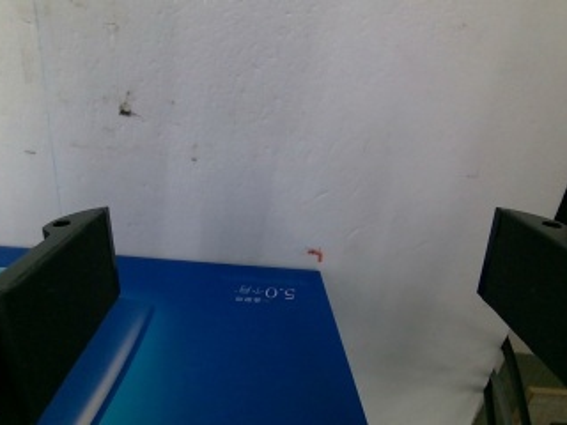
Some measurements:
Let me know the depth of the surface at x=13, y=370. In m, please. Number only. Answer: 0.058
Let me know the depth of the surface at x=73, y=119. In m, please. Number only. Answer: 0.195
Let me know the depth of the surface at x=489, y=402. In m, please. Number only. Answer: 0.297
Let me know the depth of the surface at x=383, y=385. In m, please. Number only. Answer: 0.286
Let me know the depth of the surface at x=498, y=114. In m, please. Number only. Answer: 0.217
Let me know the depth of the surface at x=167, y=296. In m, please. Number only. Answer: 0.197
